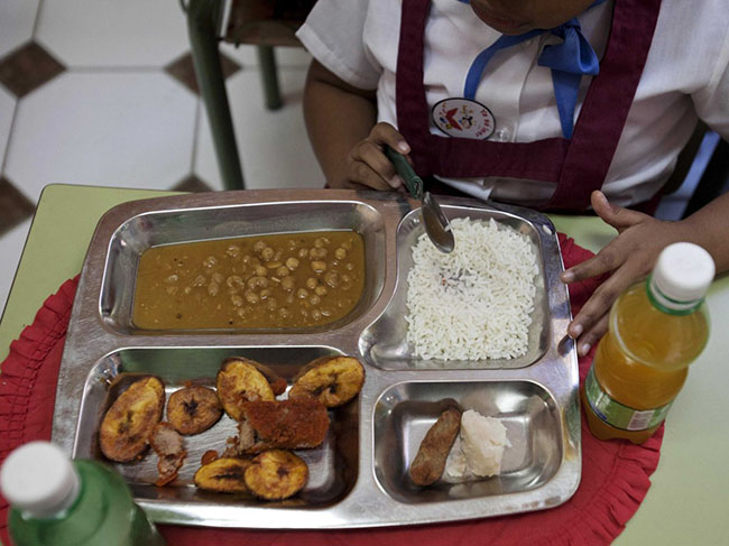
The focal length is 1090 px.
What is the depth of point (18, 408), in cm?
75.6
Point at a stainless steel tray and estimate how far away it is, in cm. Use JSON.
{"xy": [367, 333], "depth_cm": 78.3}
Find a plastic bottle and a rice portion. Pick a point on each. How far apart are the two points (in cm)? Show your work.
Plastic bottle: pixel (649, 345), depth ≈ 65.4 cm
Rice portion: pixel (471, 294), depth ≈ 80.7 cm
Difference across the image ≈ 9.6 cm
Depth difference = 80.7 - 65.4 = 15.3 cm
Total distance = sqrt(difference across the image^2 + depth difference^2) = sqrt(9.6^2 + 15.3^2) = 18.1 cm
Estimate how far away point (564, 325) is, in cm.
77.3
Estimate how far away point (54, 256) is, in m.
0.836
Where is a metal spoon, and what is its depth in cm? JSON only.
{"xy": [426, 204], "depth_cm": 81.3}
